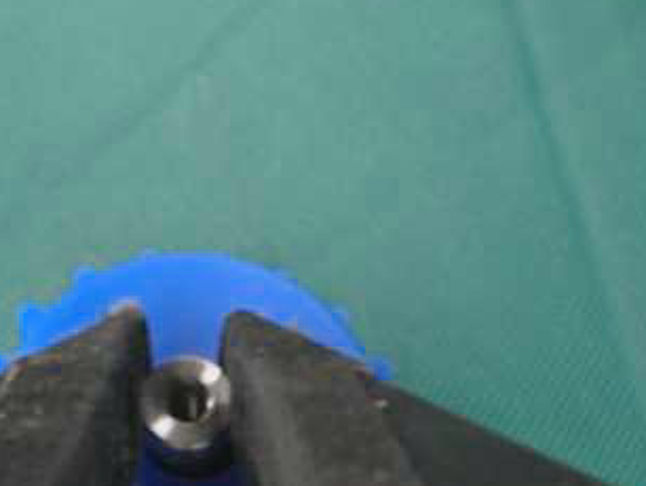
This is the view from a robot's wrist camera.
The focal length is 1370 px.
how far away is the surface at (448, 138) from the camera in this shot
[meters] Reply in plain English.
From where the picture was taken, the surface at (448, 138) is about 0.25 m away.
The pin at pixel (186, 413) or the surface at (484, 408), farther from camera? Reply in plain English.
Ranking the pin at pixel (186, 413) and the surface at (484, 408) by depth, the farther comes out as the surface at (484, 408).
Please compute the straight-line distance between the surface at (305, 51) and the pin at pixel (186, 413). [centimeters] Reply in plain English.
The segment joining the surface at (305, 51) and the pin at pixel (186, 413) has a length of 12 cm.
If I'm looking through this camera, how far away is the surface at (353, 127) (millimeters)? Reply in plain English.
The estimated depth of the surface at (353, 127) from the camera is 247 mm.
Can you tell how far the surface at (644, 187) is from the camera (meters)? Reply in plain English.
From where the picture was taken, the surface at (644, 187) is about 0.25 m away.
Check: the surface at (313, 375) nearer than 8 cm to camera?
Nope.
